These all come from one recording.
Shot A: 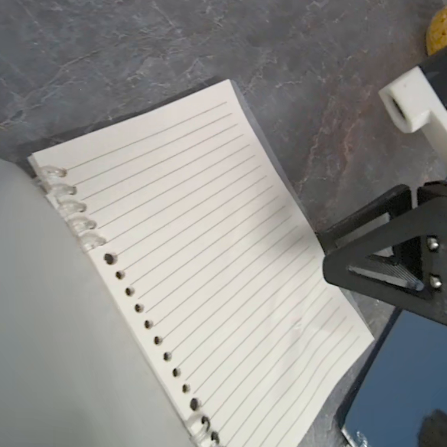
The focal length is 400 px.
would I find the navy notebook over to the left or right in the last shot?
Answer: Right
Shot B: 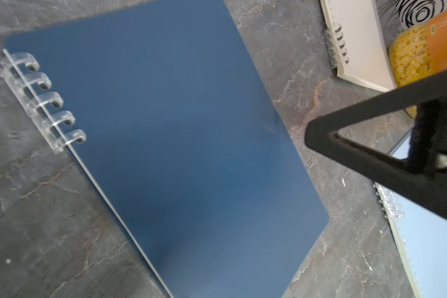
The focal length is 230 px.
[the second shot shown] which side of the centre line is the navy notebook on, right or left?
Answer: Left
